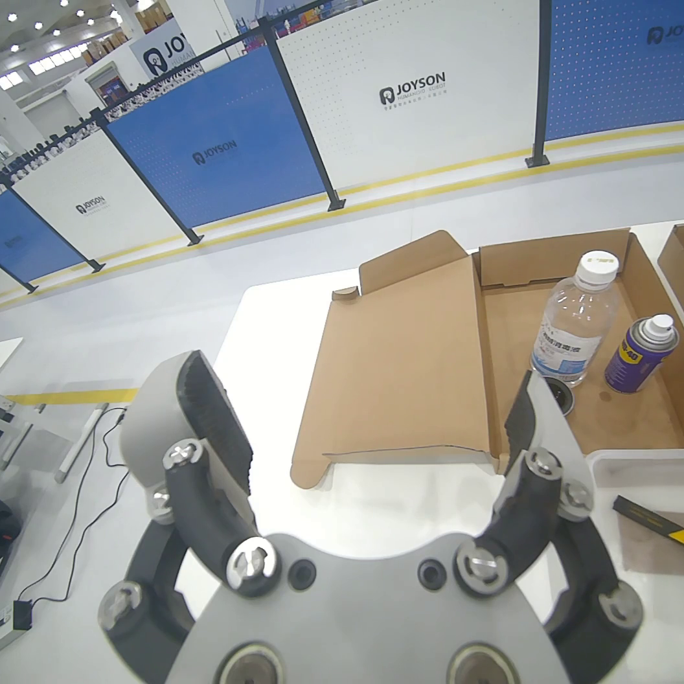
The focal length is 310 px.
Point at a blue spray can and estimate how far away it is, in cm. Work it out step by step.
Pixel: (638, 353)
Edges: (624, 338), (658, 367)
Size in pixels = sqrt((658 - 624)**2 + (367 - 338)**2) = 45 px
Actual size ~ 4.4 cm
Distance = focal length * actual size / size in pixels = 310 * 4.4 / 45 = 30.3 cm
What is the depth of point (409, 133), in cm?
206.0
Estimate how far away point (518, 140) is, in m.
2.020
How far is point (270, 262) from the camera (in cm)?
225.3
